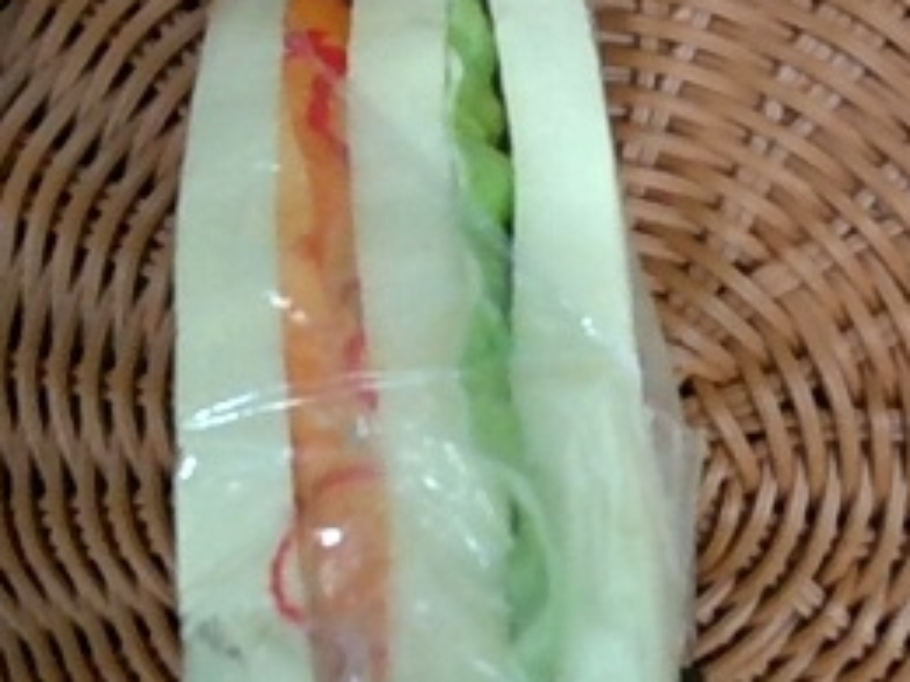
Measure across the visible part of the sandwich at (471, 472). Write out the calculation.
True size ≈ 5.1 cm
Edges: (176, 472), (687, 472)
Apparent size = 687 - 176 = 511 px
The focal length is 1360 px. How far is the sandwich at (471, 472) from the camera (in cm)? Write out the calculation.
Distance from the camera = focal length * true size / apparent size = 1360 * 5.1 / 511 = 13.6 cm
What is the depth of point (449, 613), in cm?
12.8
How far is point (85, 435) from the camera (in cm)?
20.2
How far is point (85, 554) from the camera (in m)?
0.20
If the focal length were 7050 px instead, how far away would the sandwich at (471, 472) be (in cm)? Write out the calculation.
Distance from the camera = focal length * true size / apparent size = 7050 * 5.1 / 511 = 70.4 cm
